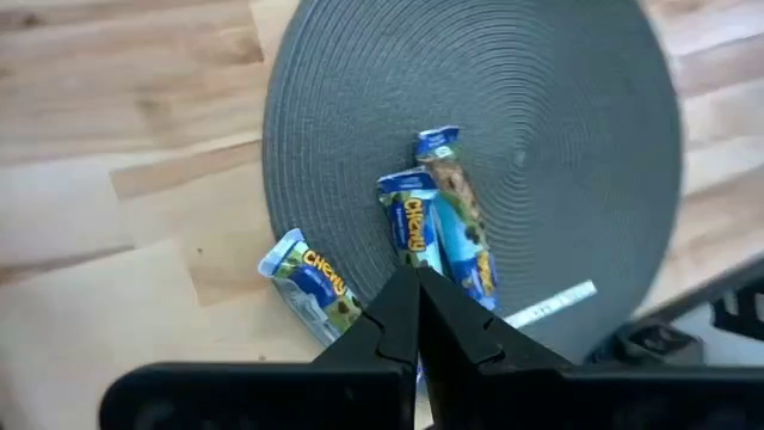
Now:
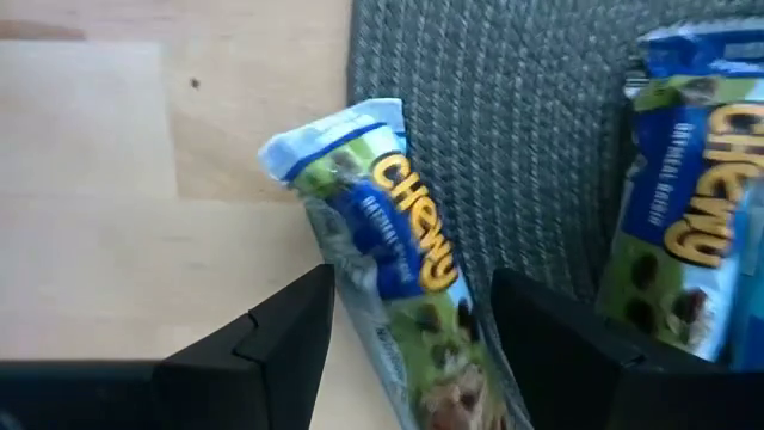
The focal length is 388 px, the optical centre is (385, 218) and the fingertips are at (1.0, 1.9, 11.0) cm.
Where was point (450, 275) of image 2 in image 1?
[344, 288]
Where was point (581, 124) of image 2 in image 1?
[370, 214]
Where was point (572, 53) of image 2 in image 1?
[356, 191]
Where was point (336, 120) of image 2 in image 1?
[280, 245]
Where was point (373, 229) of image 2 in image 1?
[311, 281]
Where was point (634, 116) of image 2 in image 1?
[385, 208]
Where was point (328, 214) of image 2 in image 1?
[289, 283]
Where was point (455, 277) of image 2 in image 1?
[347, 289]
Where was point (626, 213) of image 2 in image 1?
[396, 242]
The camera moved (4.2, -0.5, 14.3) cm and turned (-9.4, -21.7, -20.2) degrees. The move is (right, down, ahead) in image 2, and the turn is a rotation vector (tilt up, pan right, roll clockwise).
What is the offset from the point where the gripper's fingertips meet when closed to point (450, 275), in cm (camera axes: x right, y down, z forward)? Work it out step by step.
Same point in image 1: (344, 288)
Lens distortion: small
Corrected for the turn = (344, 288) rotated by (9.4, 21.7, 20.2) degrees = (480, 233)
Parallax in y = 233 - 275 = -42 px
Pixels from centre = 233 - 218 = 15 px
Depth = (focal length · move down - pixels from centre · move ahead) / parallax = (388 · (-0.5) - 15 · 14.3) / (-42) = (-194 - 214.5) / (-42) = -408.5 / (-42) = 9.7 cm
Right of the camera = (x - centre x) · depth / focal length = (450 - 385) · 9.7 / 388 = 1.6 cm
Down from the camera = (y - centre y) · depth / focal length = (275 - 218) · 9.7 / 388 = 1.4 cm
From the fingertips = (right, down, depth) - fingertips = (1.6, 1.4, 9.7) - (1.0, 1.9, 11.0) = (0.6, -0.5, -1.3) cm
Is that point where the fingertips would close? yes
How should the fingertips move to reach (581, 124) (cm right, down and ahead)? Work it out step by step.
Same point in image 1: (370, 214)
Lens distortion: small
Corrected for the turn = (370, 214) rotated by (9.4, 21.7, 20.2) degrees = (535, 170)
Parallax in x = 535 - 581 = -46 px
Pixels from centre = 535 - 385 = 150 px
Depth = (focal length · move right - pixels from centre · move ahead) / parallax = (388 · 4.2 - 150 · 14.3) / (-46) = (1629.6 - 2145) / (-46) = -515.4 / (-46) = 11.2 cm
Right of the camera = (x - centre x) · depth / focal length = (581 - 385) · 11.2 / 388 = 5.7 cm
Down from the camera = (y - centre y) · depth / focal length = (124 - 218) · 11.2 / 388 = -2.7 cm
From the fingertips = (right, down, depth) - fingertips = (5.7, -2.7, 11.2) - (1.0, 1.9, 11.0) = (4.7, -4.6, 0.2) cm
Is that point where the fingertips would close? no
